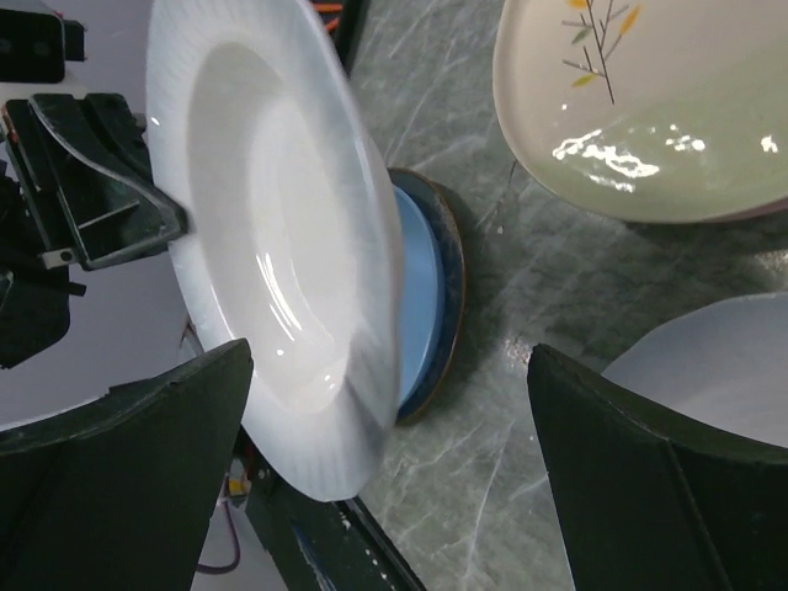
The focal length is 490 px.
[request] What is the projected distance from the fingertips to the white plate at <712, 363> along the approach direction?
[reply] 1.8 centimetres
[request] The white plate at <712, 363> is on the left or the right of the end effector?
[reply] right
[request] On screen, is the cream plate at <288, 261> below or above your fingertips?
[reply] above
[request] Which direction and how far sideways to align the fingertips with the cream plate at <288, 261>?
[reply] 4.9 centimetres to the left
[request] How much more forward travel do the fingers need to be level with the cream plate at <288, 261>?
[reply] 7.4 centimetres
